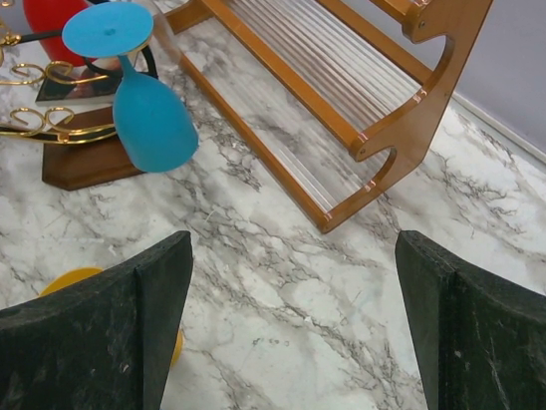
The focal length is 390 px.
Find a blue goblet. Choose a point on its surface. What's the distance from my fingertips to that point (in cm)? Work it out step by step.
Where the fingertips would meet: pixel (294, 237), depth ≈ 14.9 cm
Blue goblet: pixel (156, 132), depth ≈ 41.1 cm
Ahead = object depth − fingertip depth = 41.1 − 14.9 = 26.2 cm
Right of the fingertips ≈ -15.7 cm
Down from the fingertips ≈ -7.8 cm
Total distance = √(ahead² + right² + down²) = √(26.2² + (-15.7)² + (-7.8)²) = 31.5 cm
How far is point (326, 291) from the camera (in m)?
0.487
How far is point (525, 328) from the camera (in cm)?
6.3
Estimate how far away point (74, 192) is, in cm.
55.8
